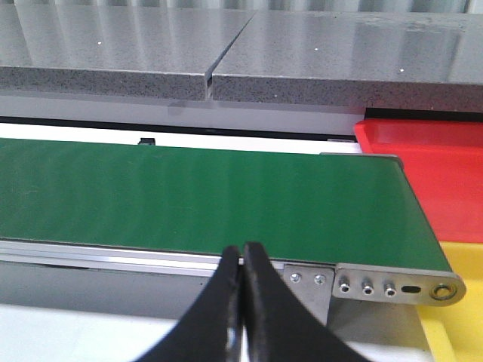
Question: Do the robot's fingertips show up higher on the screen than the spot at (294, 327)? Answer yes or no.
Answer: Yes.

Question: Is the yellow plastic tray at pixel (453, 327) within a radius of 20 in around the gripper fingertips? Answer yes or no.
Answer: Yes.

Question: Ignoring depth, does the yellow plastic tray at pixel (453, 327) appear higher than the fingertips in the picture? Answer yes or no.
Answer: No.

